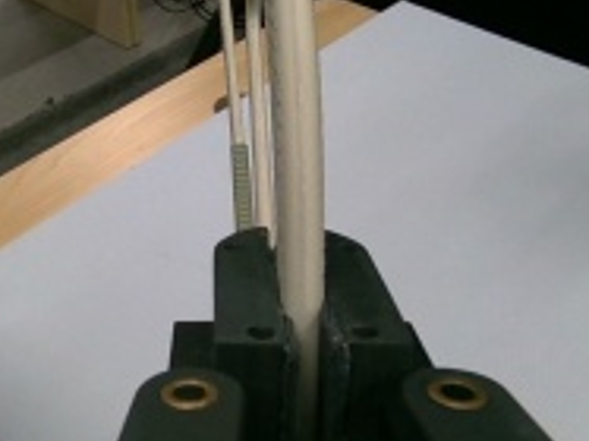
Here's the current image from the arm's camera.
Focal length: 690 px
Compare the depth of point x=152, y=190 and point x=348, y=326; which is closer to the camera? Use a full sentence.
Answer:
Between point x=152, y=190 and point x=348, y=326, the lens is nearest to point x=348, y=326.
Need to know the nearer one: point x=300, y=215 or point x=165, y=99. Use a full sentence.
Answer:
For point x=300, y=215 versus point x=165, y=99, closer to the camera is point x=300, y=215.
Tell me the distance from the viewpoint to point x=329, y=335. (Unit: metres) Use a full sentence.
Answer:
The camera is separated from point x=329, y=335 by 0.085 m.
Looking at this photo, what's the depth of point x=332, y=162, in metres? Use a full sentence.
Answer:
The z-distance from the camera to point x=332, y=162 is 0.573 m.
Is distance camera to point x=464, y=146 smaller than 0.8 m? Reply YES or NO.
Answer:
YES.
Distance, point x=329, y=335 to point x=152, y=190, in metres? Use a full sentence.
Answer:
The straight-line distance between point x=329, y=335 and point x=152, y=190 is 0.470 m.
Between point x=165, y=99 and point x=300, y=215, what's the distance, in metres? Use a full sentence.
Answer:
A string stretched from point x=165, y=99 to point x=300, y=215 would measure 0.602 m.
